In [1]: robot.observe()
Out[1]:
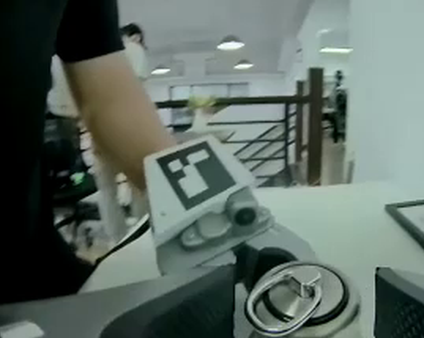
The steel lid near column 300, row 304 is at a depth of 0.079 meters.
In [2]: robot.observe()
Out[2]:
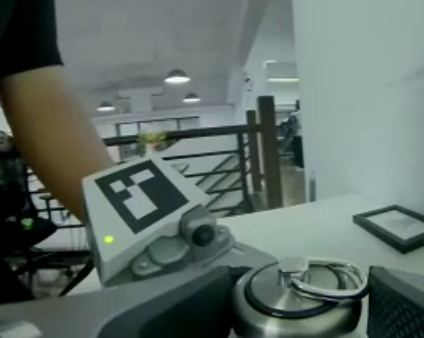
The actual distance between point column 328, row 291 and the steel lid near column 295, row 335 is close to 0.020 meters.
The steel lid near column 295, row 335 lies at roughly 0.070 meters from the camera.
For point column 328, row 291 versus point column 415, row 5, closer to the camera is point column 328, row 291.
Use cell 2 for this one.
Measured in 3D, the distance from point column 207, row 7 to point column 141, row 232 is 4.316 meters.
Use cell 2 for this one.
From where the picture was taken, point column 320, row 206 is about 0.526 meters away.
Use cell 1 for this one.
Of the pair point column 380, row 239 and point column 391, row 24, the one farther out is point column 391, row 24.
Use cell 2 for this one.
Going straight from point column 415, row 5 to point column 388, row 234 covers 0.410 meters.
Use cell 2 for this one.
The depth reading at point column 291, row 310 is 0.076 meters.
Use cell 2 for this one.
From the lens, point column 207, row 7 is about 3.553 meters away.
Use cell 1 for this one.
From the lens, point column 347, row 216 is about 0.397 meters away.
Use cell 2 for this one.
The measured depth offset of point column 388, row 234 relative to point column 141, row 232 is 0.134 meters.
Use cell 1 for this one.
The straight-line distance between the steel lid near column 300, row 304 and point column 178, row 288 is 0.044 meters.
